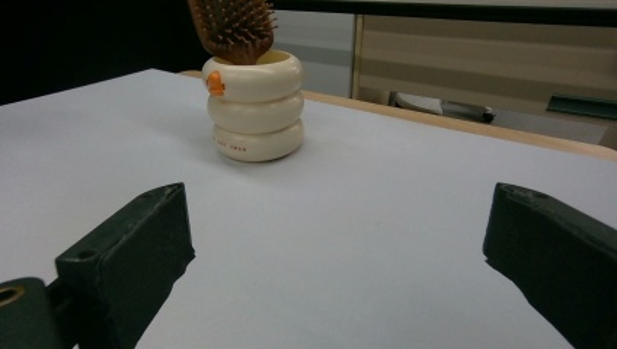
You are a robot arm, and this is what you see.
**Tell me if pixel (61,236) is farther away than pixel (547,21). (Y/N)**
N

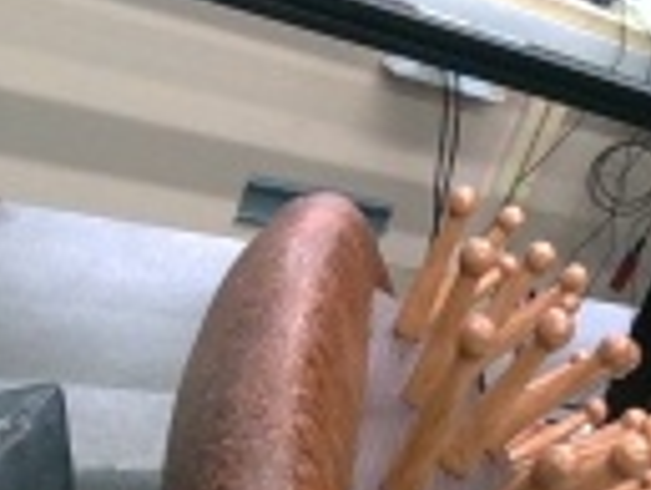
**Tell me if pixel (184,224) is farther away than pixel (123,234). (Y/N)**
N

